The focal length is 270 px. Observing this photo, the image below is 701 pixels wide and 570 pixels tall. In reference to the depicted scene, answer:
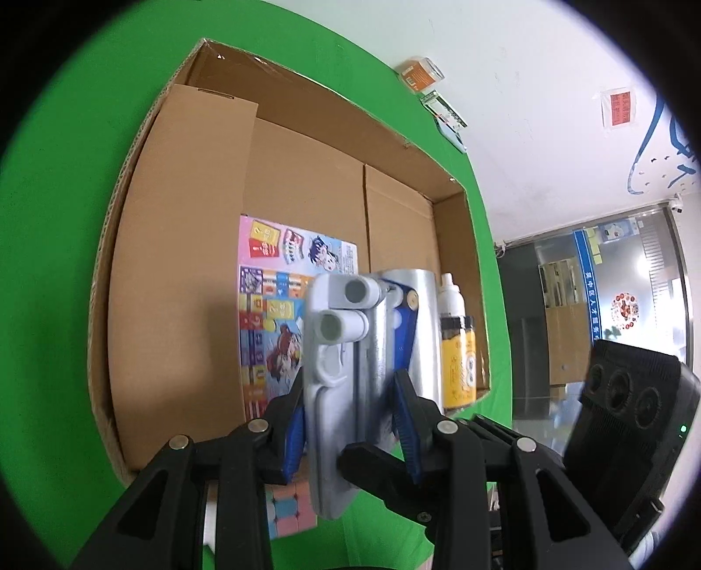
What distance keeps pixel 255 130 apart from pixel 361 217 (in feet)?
0.537

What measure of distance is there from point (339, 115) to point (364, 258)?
0.571ft

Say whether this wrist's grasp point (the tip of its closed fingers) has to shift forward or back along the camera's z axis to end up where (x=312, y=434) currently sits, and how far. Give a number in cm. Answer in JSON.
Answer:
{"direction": "back", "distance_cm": 3.7}

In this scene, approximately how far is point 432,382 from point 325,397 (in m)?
0.166

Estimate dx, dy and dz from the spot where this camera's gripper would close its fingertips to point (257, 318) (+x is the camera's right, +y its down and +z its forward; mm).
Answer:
(-65, -23, 49)

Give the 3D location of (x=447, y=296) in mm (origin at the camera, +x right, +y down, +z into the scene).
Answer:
(134, -7, 356)

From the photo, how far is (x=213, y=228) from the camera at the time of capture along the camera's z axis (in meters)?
0.141

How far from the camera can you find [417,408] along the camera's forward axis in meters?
0.089

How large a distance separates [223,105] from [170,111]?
0.043 m

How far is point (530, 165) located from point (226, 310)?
4.596 feet

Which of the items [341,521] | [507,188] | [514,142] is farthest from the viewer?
[507,188]

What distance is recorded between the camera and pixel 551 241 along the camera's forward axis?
182.0cm

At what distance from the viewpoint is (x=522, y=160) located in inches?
36.36

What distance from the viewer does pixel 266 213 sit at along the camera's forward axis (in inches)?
9.11

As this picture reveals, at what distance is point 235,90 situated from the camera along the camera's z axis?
196 millimetres

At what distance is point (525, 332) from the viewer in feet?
6.683

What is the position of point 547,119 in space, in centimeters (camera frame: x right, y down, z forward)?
(74.1, -68.5, 62.7)

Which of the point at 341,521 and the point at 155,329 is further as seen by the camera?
the point at 341,521

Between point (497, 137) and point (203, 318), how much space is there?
113.8cm

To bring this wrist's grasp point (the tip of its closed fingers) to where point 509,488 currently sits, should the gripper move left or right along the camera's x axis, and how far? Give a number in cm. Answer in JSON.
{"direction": "right", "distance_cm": 4.7}

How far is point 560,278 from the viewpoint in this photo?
1771 mm

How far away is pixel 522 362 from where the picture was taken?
80.63 inches

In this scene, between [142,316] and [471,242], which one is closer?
[142,316]

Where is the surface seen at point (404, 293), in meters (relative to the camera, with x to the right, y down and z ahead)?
(0.042, -0.006, 0.210)

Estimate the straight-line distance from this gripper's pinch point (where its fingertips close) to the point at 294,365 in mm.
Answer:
78

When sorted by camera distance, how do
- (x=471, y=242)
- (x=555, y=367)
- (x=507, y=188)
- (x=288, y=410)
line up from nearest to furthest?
(x=288, y=410)
(x=471, y=242)
(x=507, y=188)
(x=555, y=367)

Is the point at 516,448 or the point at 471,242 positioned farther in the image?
the point at 471,242
